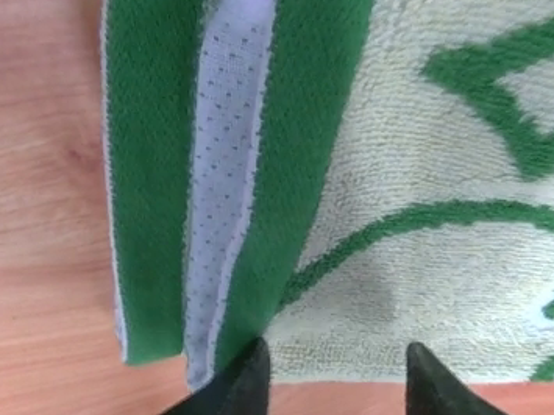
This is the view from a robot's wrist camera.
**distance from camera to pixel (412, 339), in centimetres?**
15.9 centimetres

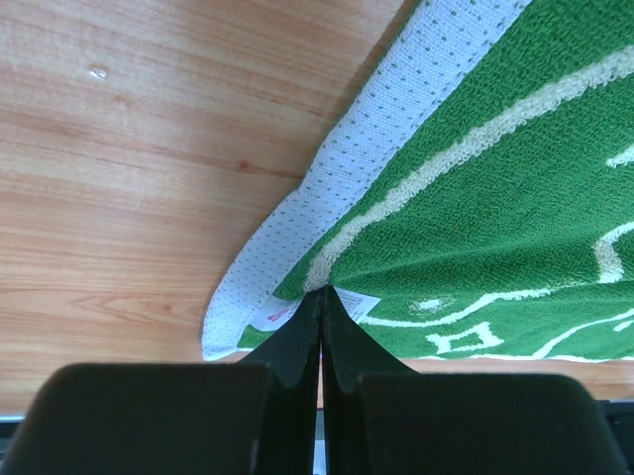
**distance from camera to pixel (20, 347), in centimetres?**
16.6 centimetres

